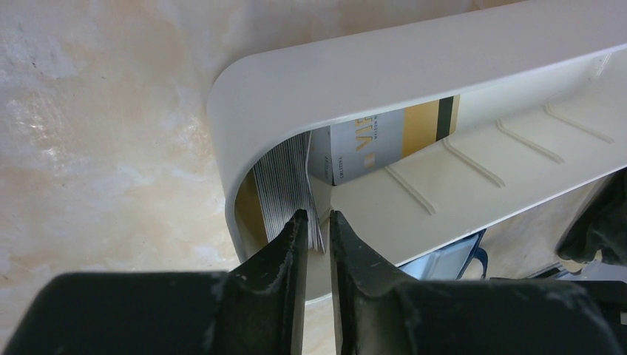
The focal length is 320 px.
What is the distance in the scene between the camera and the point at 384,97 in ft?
0.354

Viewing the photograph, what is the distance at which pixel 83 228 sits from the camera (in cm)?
17.6

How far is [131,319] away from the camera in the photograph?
0.099ft

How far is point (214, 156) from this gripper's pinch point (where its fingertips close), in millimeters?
74

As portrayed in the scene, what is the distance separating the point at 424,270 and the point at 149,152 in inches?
12.01

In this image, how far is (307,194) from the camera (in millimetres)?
162

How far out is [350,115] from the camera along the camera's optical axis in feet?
0.332

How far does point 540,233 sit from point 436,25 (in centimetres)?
43.6

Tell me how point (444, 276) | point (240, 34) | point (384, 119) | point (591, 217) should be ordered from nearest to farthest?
point (240, 34), point (384, 119), point (444, 276), point (591, 217)

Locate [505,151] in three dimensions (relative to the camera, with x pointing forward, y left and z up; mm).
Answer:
(233, -137, 19)

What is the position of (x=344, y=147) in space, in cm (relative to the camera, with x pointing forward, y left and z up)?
(20.3, -1.7, 1.9)

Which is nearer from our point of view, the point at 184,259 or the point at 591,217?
the point at 184,259

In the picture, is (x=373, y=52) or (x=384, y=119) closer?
(x=373, y=52)

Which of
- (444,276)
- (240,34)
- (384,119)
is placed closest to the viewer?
(240,34)

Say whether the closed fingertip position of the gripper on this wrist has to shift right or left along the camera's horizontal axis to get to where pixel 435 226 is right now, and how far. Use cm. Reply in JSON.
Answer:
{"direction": "right", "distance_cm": 6.9}

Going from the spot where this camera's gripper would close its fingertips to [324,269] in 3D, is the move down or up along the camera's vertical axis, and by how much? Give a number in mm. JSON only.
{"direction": "down", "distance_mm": 29}

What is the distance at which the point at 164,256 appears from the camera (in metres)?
0.209

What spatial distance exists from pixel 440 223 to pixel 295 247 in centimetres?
12.0

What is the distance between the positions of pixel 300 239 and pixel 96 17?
0.118 meters

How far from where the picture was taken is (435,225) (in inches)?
7.41

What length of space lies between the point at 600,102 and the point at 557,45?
0.197 m

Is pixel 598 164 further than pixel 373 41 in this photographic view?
Yes

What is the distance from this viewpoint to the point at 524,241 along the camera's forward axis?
0.463 meters

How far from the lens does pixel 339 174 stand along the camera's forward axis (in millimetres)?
215

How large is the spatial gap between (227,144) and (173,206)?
0.099 metres

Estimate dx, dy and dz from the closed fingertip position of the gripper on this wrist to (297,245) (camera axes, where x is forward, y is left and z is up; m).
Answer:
(-0.046, 0.007, -0.003)

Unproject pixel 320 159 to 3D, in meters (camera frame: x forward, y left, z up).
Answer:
(0.202, -0.001, 0.011)
